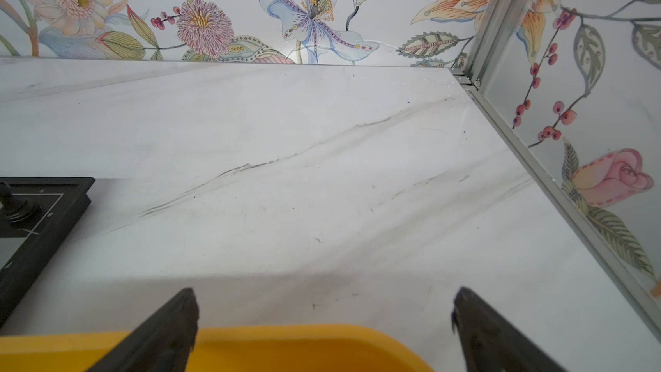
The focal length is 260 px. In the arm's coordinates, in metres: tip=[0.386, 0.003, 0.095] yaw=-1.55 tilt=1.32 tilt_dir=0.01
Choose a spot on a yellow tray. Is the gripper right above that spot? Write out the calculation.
Yellow tray: at (303, 361)
Spot straight below the gripper: (319, 322)
Offset right in the picture ≈ -0.006 m
Offset up in the picture ≈ -0.008 m
Picture right, in the arm's axes = (cos(yaw), sin(yaw)) = (cos(-1.55), sin(-1.55)) = (0.021, -1.000)
Picture up, in the arm's axes = (-sin(yaw), cos(yaw)) = (1.000, 0.021)
Move = offset right * picture right + offset up * picture up = -0.006 * (0.021, -1.000) + (-0.008) * (1.000, 0.021) = (-0.008, 0.006) m
Goal = tip + move = (0.386, 0.003) + (-0.008, 0.006) = (0.378, 0.009) m
Distance to move = sqrt((-0.008)^2 + 0.006^2) = 0.010 m
Lined up (within 0.02 m)? 0.010 < 0.02, so yes
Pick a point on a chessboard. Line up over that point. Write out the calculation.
Chessboard: at (17, 215)
Spot straight below the gripper: (319, 322)
Offset right in the picture ≈ -0.207 m
Offset up in the picture ≈ 0.072 m
Picture right, in the arm's axes = (cos(yaw), sin(yaw)) = (cos(-1.55), sin(-1.55)) = (0.021, -1.000)
Picture up, in the arm's axes = (-sin(yaw), cos(yaw)) = (1.000, 0.021)
Move = offset right * picture right + offset up * picture up = -0.207 * (0.021, -1.000) + 0.072 * (1.000, 0.021) = (0.068, 0.209) m
Goal = tip + move = (0.386, 0.003) + (0.068, 0.209) = (0.454, 0.212) m
Distance to move = sqrt(0.068^2 + 0.209^2) = 0.220 m
Lined up to begin with (within 0.02 m)? 0.220 >= 0.02, so no
